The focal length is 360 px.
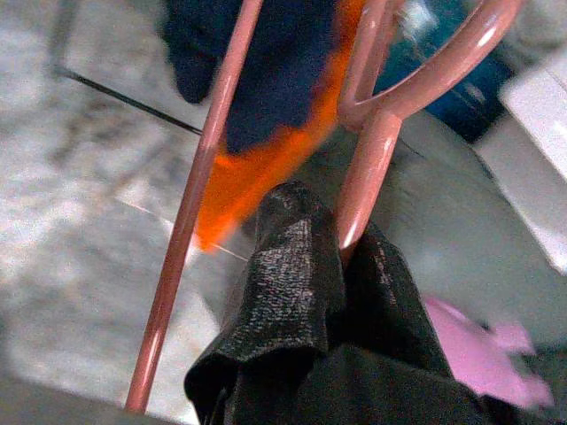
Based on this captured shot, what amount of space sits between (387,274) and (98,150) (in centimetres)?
97.9

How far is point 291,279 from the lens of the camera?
58 millimetres

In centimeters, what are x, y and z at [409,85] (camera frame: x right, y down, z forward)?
(2.5, -2.4, 6.9)

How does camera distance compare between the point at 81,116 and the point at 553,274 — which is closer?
the point at 553,274

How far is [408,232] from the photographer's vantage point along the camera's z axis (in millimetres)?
536

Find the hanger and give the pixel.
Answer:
[372, 160]

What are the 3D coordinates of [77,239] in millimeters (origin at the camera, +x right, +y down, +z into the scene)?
(-439, 64, 771)

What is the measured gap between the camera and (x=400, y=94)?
0.07 meters

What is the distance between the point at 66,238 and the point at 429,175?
73.2 cm

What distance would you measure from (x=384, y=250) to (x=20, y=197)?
90.2 centimetres

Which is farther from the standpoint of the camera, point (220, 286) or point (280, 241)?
point (220, 286)

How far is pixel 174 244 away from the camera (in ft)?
0.47

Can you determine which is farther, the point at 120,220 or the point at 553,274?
the point at 120,220

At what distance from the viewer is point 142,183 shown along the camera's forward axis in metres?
0.91

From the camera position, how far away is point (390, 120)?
0.07 metres

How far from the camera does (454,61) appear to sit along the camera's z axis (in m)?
0.06

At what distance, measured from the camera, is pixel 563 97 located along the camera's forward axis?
0.60 metres
